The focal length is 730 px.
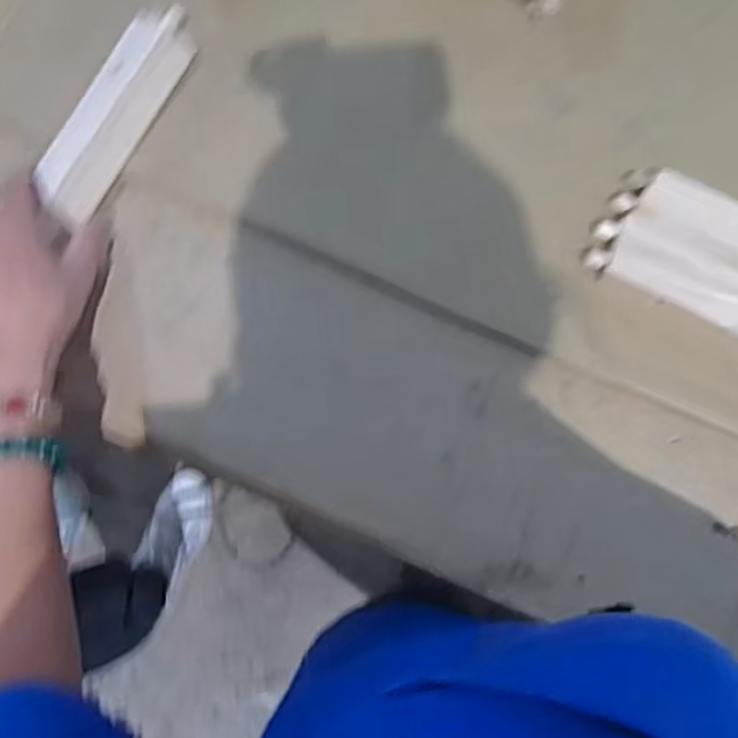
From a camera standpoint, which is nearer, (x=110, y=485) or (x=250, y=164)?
(x=250, y=164)

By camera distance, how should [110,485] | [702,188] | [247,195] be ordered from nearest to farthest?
1. [702,188]
2. [247,195]
3. [110,485]

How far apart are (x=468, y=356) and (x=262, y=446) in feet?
0.481

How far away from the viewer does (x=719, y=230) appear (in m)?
0.453

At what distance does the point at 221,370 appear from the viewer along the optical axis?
0.492m

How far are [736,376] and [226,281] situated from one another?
13.32 inches

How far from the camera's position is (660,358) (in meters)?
0.466

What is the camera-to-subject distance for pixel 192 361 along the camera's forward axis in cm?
49.3

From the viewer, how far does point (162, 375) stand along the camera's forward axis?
491 mm

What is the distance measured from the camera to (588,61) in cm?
51.5

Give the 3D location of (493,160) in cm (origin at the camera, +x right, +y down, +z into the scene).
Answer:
(8.9, -15.0, 50.5)

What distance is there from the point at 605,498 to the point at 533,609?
8.2 cm

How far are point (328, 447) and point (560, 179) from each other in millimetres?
244

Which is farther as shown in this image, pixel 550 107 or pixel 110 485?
pixel 110 485

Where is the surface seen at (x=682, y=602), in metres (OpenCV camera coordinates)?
(0.190, 0.139, 0.447)

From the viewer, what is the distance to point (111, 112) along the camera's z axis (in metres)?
0.499

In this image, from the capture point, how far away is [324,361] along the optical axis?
49.7 cm

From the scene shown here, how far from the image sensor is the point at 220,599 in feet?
3.965

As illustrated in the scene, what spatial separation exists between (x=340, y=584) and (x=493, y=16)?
0.906m

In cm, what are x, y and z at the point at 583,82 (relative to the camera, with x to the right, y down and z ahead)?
(15.8, -21.1, 51.3)

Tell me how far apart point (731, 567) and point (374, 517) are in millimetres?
222

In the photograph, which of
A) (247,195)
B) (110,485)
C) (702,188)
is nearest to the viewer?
(702,188)

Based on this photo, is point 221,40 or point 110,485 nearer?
point 221,40
